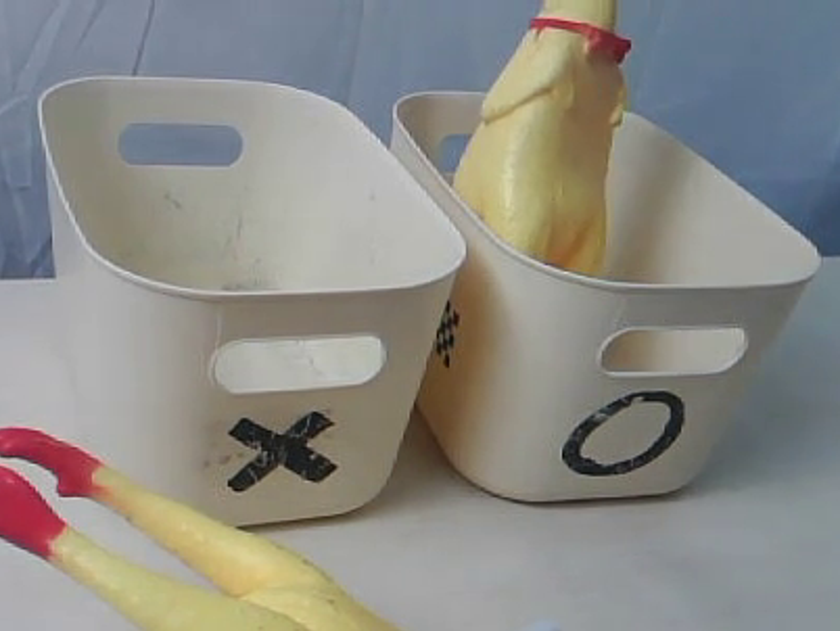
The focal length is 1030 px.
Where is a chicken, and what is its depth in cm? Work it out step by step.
Location: (531, 172)
Edge pixels: (482, 122), (611, 138)
Apparent span = √((611 − 482)² + (138 − 122)²) = 130 px
Real span ≈ 6.8 cm
Distance = focal length × real span / apparent span = 1030 × 6.8 / 130 = 53.9 cm
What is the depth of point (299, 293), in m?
0.418
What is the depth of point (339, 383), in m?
0.466
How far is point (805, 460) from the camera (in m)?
0.647
